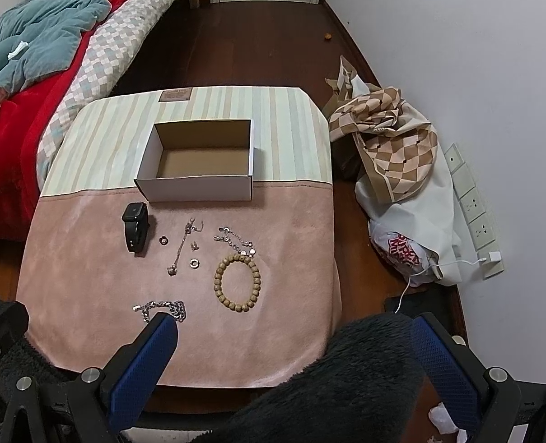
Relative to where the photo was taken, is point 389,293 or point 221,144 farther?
point 389,293

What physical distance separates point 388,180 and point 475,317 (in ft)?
1.749

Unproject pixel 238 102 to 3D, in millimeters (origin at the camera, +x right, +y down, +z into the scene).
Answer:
(-78, -259, 563)

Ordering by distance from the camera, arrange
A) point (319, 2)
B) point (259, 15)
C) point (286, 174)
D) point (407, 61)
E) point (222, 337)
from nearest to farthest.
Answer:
point (222, 337), point (286, 174), point (407, 61), point (259, 15), point (319, 2)

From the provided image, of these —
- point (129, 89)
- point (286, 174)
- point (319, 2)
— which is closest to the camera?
point (286, 174)

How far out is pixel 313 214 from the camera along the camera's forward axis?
45.5 cm

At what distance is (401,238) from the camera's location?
75.8cm

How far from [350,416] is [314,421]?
4.1cm

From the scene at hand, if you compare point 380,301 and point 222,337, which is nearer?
point 222,337

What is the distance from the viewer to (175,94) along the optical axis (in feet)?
1.877

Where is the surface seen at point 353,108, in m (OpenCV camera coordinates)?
(0.248, -0.364, 0.806)

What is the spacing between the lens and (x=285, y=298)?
39.1 cm

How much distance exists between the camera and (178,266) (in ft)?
1.318

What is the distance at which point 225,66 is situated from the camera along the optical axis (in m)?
1.351

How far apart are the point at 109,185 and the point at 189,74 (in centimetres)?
113.0

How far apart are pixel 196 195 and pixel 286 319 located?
9.29 inches

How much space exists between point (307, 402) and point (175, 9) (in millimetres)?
2699

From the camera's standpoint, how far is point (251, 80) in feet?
4.255

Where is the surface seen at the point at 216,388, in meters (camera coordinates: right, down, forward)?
(-0.083, 0.230, 0.330)

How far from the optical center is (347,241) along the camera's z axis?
0.924 m

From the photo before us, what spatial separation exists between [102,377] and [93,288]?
39.6 centimetres

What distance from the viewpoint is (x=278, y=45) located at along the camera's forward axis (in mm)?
1486

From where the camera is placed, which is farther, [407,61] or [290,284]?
[407,61]
